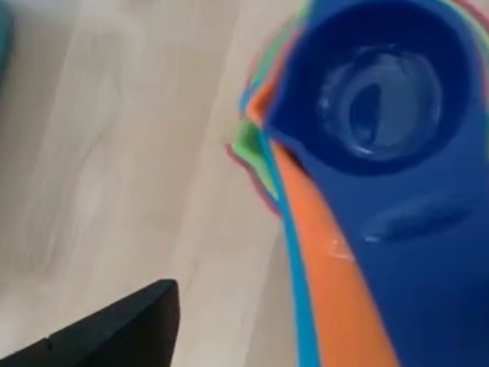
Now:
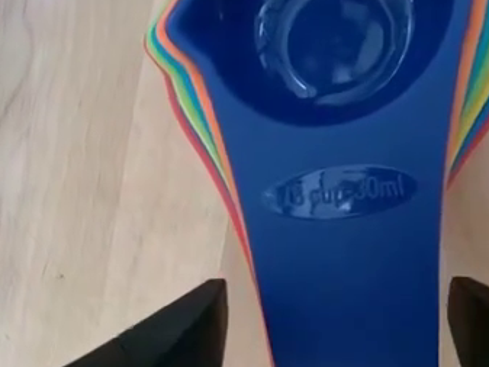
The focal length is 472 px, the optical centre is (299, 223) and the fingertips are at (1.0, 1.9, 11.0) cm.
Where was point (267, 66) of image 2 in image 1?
[329, 131]
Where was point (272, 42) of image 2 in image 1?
[334, 114]
